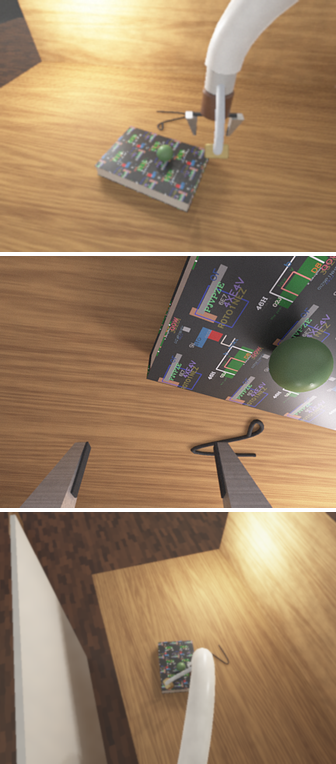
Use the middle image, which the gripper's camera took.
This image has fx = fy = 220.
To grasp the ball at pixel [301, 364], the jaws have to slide right.
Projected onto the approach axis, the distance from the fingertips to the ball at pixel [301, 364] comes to 0.048 m.
